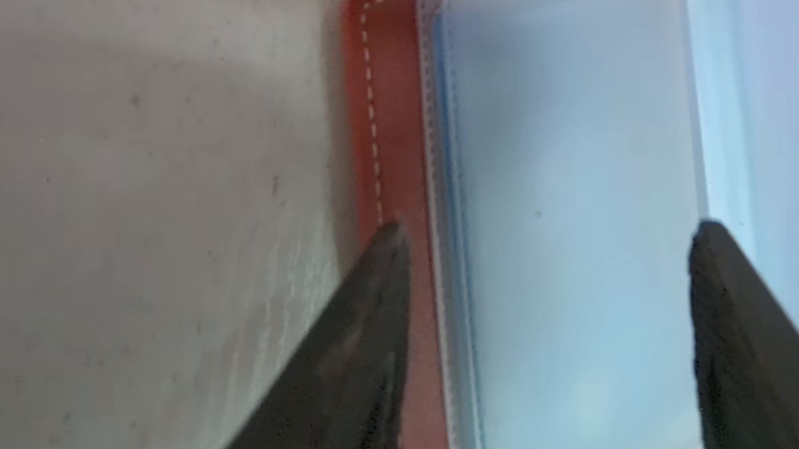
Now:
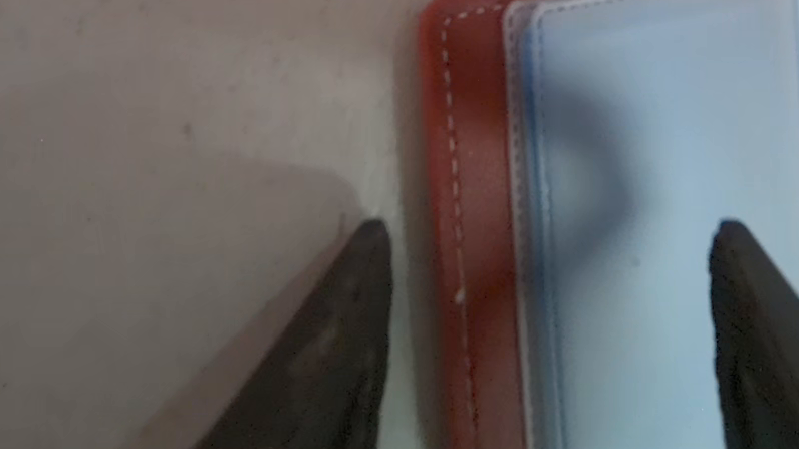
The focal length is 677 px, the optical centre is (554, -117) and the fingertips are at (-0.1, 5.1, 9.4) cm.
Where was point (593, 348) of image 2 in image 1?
[500, 283]
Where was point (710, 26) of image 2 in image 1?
[605, 10]
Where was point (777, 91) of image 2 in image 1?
[668, 66]
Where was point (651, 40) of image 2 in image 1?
[552, 22]
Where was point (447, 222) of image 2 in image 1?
[368, 179]
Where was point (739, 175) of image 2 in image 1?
[631, 141]
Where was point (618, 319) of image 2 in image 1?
[522, 260]
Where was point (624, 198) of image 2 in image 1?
[526, 156]
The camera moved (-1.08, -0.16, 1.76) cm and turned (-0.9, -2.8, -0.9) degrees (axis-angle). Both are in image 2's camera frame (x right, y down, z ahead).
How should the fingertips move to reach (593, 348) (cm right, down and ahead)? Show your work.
In image 1: (500, 283)
Lens distortion: small
Without the rotation = (500, 283) rotated by (0.9, 2.8, 0.9) degrees = (527, 267)
Disparity in y = 267 - 348 = -81 px
Pixels from centre = 267 - (-117) = 384 px
Depth = (focal length · move down - pixels from centre · move ahead) / disparity = (677 · (-0.16) - 384 · 1.76) / (-81) = (-108.32 - 675.84) / (-81) = -784.16 / (-81) = 9.7 cm
Right of the camera ≈ 0.6 cm
Down from the camera ≈ 6.2 cm
From the fingertips = (right, down, depth) - fingertips = (0.6, 6.2, 9.7) - (-0.1, 5.1, 9.4) = (0.7, 1.1, 0.3) cm
Would the fingertips close on that exact spot? maybe
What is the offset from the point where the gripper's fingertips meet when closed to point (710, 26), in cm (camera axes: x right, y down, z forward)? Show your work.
In image 1: (605, 10)
Lens distortion: small
Without the rotation = (605, 10) rotated by (0.9, 2.8, 0.9) degrees = (636, 1)
Disparity in x = 636 - 710 = -74 px
Pixels from centre = 636 - 554 = 82 px
Depth = (focal length · move right - pixels from centre · move ahead) / disparity = (677 · (-1.08) - 82 · 1.76) / (-74) = (-731.16 - 144.32) / (-74) = -875.48 / (-74) = 11.8 cm
Right of the camera ≈ 2.7 cm
Down from the camera ≈ 2.3 cm
From the fingertips = (right, down, depth) - fingertips = (2.7, 2.3, 11.8) - (-0.1, 5.1, 9.4) = (2.8, -2.8, 2.4) cm
Would the fingertips close on that exact spot? no
